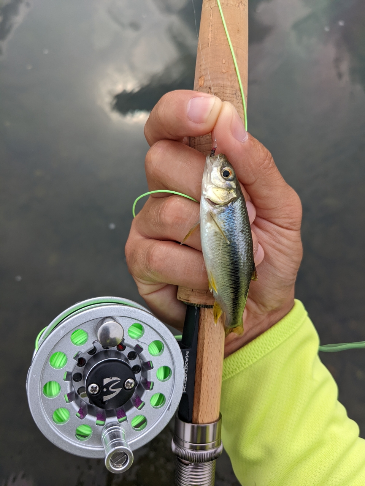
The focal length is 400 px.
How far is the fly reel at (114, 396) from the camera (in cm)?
17.1
